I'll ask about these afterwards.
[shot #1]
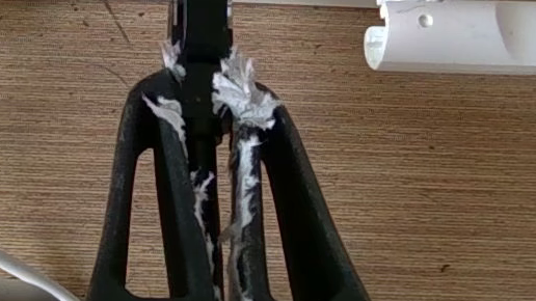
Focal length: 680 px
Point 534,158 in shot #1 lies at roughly 16 centimetres from the camera.
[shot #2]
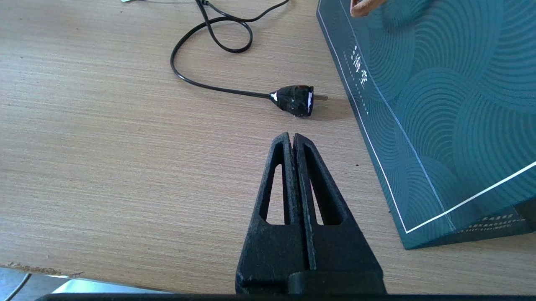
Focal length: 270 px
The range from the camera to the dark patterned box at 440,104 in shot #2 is 17 centimetres.
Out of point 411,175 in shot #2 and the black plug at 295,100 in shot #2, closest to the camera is point 411,175 in shot #2.
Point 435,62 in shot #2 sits 17 centimetres from the camera.
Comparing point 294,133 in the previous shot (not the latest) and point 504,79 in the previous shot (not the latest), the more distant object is point 504,79 in the previous shot (not the latest).
